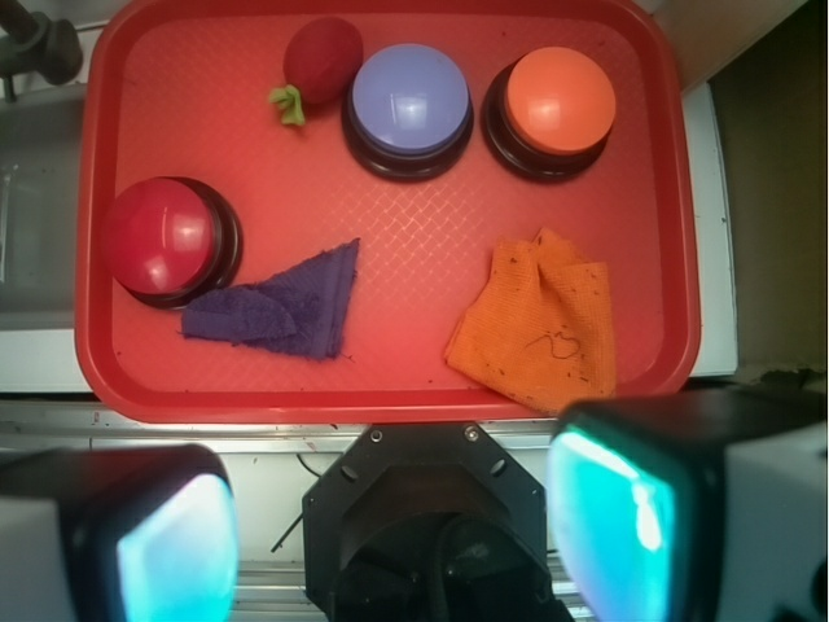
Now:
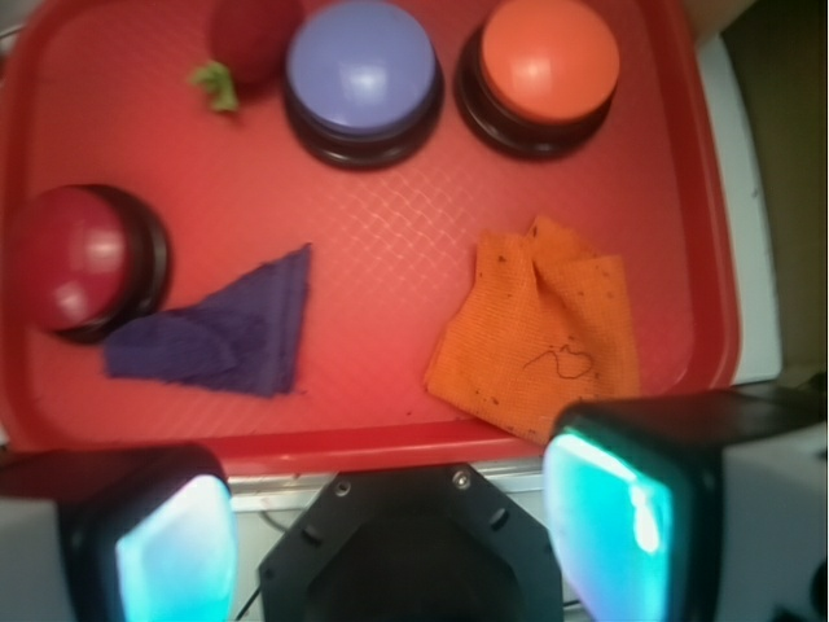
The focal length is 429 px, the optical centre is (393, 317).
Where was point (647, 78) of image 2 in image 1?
[639, 119]
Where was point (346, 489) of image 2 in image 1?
[378, 437]
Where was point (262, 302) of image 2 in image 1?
[318, 283]
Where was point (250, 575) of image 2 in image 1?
[293, 505]
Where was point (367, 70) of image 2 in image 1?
[412, 101]
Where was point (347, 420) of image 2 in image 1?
[380, 383]
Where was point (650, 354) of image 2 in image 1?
[627, 344]
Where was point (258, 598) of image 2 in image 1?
[300, 522]
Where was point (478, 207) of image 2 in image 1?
[495, 218]
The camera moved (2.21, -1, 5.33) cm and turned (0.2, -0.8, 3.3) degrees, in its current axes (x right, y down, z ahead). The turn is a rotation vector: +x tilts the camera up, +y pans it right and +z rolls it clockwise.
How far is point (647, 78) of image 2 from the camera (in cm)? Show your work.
Same point in image 1: (639, 119)
Lens distortion: too large to triangulate
Estimated depth: about 23.7 cm
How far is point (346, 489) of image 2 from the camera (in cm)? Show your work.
Same point in image 1: (378, 437)
Lens distortion: small
Corrected for the turn = (378, 437) rotated by (-0.2, 0.8, -3.3) degrees = (391, 439)
Parallax in y = 439 - 489 = -50 px
Pixels from centre = 439 - 317 = 122 px
Depth = (focal length * move down - pixels from centre * move ahead) / parallax = (429 * (-1) - 122 * 5.33) / (-50) = (-429 - 650.26) / (-50) = -1079.26 / (-50) = 21.6 cm
